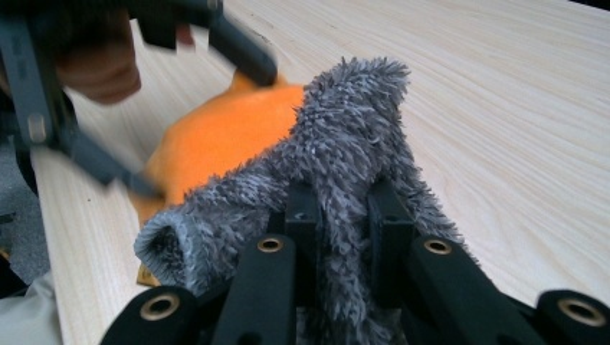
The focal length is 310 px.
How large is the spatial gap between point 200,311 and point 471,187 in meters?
0.209

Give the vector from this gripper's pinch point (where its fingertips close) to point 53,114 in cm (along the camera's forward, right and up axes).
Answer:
(0.1, -10.1, 2.8)

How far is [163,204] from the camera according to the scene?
0.406 feet

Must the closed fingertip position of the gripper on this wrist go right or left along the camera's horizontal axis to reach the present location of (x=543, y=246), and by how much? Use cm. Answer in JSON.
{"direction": "right", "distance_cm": 13.5}

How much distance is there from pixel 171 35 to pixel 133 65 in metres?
0.038

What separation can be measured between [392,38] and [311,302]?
0.357 m

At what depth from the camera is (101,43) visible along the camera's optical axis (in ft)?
0.520

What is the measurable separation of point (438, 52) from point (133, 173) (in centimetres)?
32.8

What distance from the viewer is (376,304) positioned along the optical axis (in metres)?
0.076

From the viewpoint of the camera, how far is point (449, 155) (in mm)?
238

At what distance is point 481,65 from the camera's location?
0.313m

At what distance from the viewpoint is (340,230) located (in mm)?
79

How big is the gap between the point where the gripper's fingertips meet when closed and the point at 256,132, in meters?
0.040

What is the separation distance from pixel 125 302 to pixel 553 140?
32.0cm

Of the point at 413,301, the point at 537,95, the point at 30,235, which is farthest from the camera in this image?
the point at 30,235

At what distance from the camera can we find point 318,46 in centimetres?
36.1

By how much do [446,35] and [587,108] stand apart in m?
0.160

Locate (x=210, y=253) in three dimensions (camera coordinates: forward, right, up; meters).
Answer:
(0.081, -0.024, -0.021)

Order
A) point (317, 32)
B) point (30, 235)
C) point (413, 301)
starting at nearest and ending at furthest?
point (413, 301)
point (317, 32)
point (30, 235)

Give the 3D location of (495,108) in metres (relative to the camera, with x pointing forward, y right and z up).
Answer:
(0.270, 0.166, 0.055)

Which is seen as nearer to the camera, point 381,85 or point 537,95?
point 381,85

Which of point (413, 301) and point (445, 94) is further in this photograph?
point (445, 94)

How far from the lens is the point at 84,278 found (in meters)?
0.195

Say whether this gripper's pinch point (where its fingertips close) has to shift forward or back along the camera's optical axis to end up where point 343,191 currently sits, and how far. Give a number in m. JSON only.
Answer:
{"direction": "back", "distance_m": 0.030}

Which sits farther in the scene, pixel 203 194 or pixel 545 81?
pixel 545 81

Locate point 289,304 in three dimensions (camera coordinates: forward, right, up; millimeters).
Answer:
(52, -2, -22)

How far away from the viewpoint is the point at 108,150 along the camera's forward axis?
0.117 m
